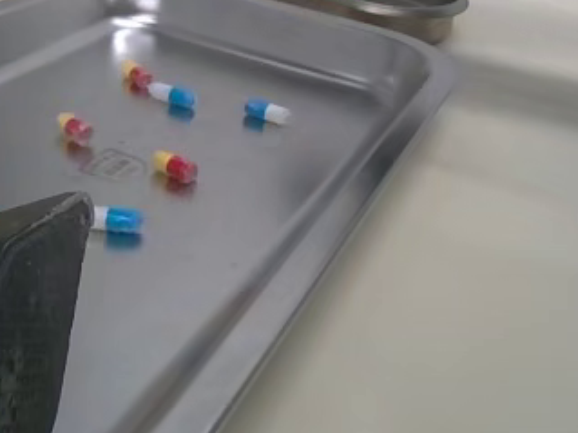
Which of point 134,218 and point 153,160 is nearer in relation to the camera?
point 134,218

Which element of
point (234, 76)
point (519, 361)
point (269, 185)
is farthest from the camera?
point (234, 76)

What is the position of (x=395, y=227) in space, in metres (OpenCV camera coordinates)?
(0.038, 0.003, 0.258)

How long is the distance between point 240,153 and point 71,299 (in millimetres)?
198

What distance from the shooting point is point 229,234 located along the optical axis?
0.24m

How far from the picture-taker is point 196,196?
0.26m

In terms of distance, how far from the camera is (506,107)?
35.4 centimetres

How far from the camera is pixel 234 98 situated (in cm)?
32.9

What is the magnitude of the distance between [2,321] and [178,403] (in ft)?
0.28

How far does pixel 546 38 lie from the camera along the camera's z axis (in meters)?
0.45

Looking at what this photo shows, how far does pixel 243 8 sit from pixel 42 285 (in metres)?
0.32

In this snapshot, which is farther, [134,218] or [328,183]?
[328,183]

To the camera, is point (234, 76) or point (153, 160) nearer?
point (153, 160)

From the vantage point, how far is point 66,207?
0.09 m

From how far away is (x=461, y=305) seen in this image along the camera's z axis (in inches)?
8.94

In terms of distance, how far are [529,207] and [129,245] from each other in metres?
0.15

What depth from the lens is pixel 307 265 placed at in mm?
195

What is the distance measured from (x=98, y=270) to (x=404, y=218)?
11.0 cm

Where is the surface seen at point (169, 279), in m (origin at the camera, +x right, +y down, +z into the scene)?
(-0.036, 0.019, 0.220)

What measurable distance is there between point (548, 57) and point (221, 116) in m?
0.22

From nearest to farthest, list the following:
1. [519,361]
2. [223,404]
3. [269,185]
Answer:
[223,404], [519,361], [269,185]

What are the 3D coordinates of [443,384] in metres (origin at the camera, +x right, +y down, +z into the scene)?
(0.041, 0.045, 0.199)

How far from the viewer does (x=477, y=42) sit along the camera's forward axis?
432 mm
